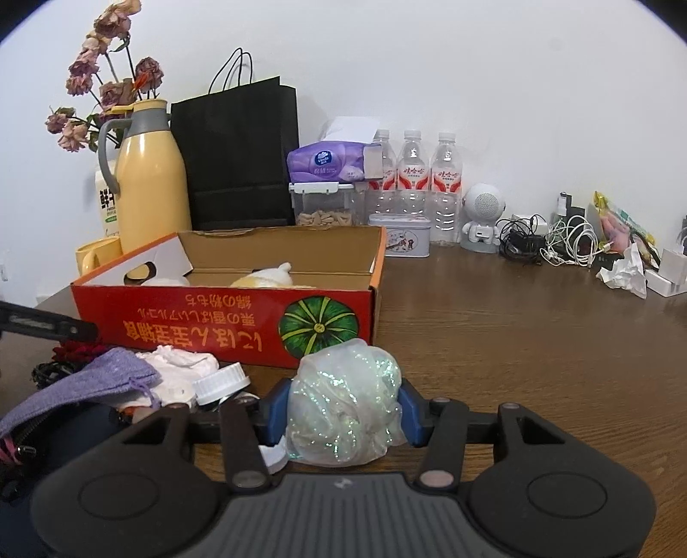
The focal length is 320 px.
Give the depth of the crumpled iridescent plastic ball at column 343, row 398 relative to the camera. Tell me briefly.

The crumpled iridescent plastic ball at column 343, row 398 sits about 12.1cm away.

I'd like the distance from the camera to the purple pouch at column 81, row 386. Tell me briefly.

16.5cm from the camera.

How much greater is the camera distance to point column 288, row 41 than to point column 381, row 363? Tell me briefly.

Something like 36.0cm.

